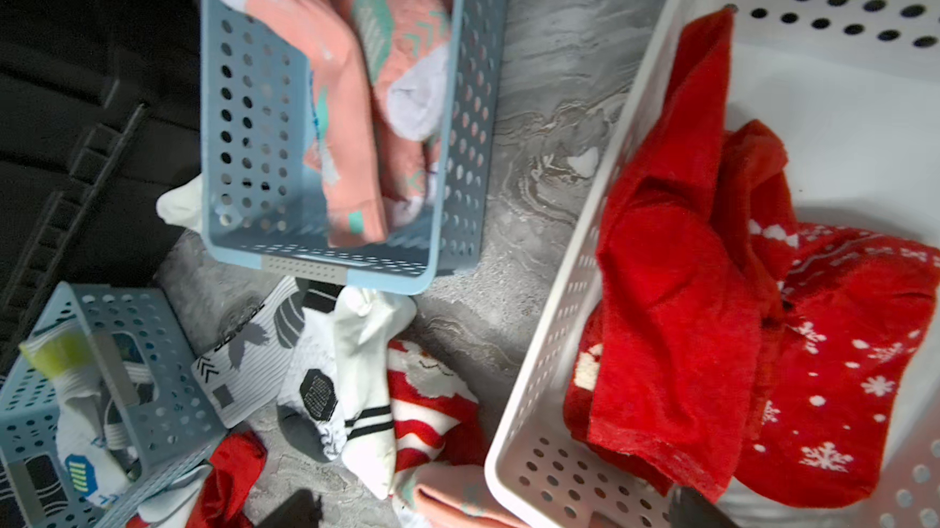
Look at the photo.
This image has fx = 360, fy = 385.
1. After a horizontal flip of this frame, like a selfie preview, where would the white basket near 898,121 appear: right or left?
1: left
2: right
1
2. Which of the image's two halves, left or right, should you print if you want the part of the white basket near 898,121 in the print?
1: right
2: left
1
